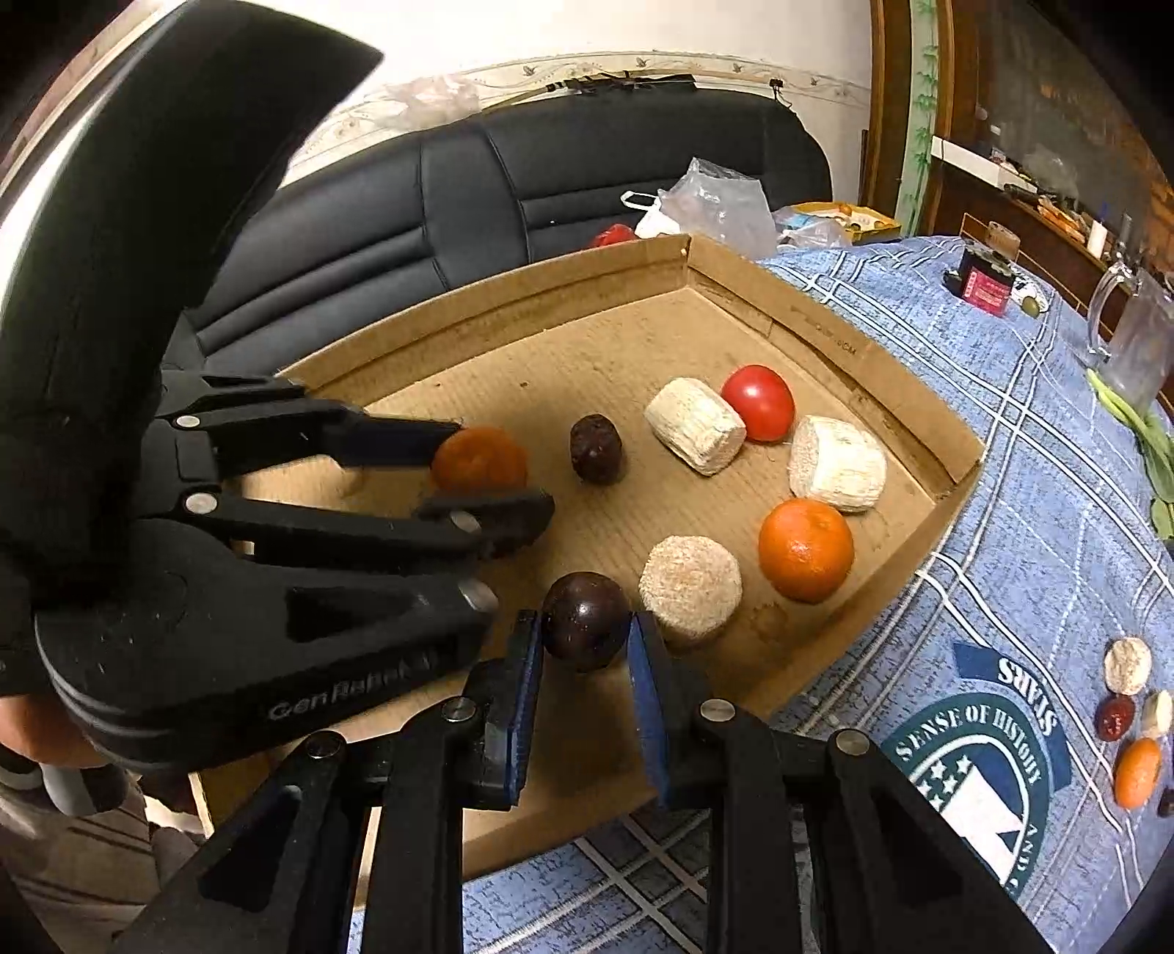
the dark round fruit @ (585, 621) z-depth	11 cm
the tomato @ (760, 402) z-depth	16 cm
the wrinkled date @ (596, 450) z-depth	16 cm
real length of the wrinkled date @ (596, 450)	3 cm
the wrinkled date @ (596, 450) span across	2 cm
